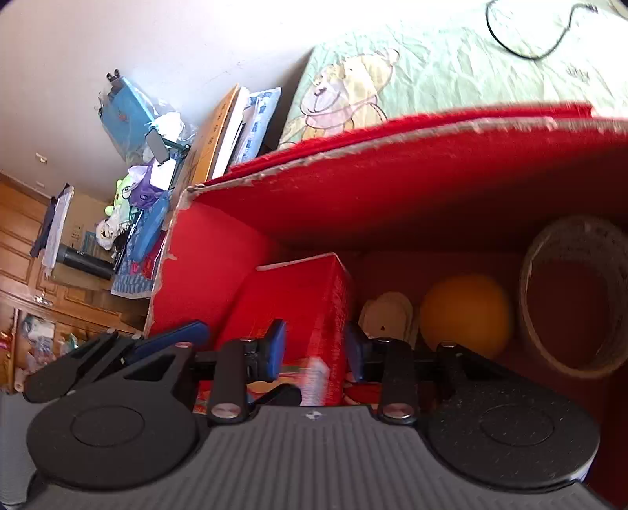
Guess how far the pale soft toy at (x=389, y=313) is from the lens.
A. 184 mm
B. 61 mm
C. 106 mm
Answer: A
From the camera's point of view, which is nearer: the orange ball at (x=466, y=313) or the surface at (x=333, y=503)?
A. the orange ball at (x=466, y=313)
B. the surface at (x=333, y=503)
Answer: B
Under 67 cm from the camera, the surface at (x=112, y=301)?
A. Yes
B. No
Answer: B
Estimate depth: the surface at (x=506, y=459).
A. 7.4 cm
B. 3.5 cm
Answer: B
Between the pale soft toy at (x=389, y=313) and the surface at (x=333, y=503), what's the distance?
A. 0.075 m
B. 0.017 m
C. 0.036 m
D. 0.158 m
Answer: D
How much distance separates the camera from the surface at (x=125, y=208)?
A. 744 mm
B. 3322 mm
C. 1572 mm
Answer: A
